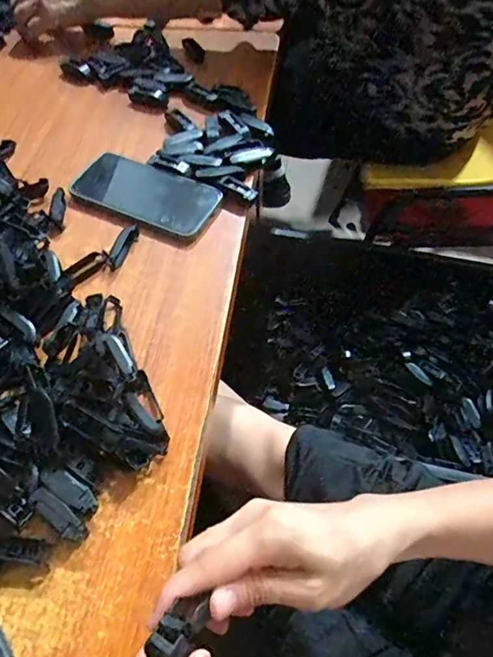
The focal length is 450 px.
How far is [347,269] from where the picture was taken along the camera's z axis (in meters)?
0.898

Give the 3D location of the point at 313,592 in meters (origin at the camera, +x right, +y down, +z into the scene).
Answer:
(0.034, 0.133, 0.228)

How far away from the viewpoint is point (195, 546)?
0.244 metres

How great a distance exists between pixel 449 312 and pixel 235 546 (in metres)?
0.732

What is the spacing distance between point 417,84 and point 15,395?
0.675m

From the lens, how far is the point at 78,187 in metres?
0.516

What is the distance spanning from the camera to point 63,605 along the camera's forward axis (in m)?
0.302

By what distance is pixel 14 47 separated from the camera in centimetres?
70.8

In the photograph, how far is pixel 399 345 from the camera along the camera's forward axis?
0.809 m

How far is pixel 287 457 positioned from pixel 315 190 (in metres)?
0.943

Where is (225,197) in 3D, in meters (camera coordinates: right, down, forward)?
(-0.023, -0.144, 0.496)

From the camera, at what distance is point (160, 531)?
326 millimetres

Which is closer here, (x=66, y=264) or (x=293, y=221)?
(x=66, y=264)

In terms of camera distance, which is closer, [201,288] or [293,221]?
[201,288]

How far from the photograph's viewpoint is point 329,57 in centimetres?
78.1

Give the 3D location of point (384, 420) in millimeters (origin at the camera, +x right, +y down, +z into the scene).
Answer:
(232, 155, 760)

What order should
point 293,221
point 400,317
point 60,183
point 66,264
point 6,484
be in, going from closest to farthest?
point 6,484
point 66,264
point 60,183
point 400,317
point 293,221

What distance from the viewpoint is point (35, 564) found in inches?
12.25

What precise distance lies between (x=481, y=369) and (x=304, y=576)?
657 mm

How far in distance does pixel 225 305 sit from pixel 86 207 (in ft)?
0.687

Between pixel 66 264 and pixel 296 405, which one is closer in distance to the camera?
pixel 66 264

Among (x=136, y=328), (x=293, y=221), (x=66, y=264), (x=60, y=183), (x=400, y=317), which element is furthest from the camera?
(x=293, y=221)

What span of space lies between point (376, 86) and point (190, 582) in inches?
30.35
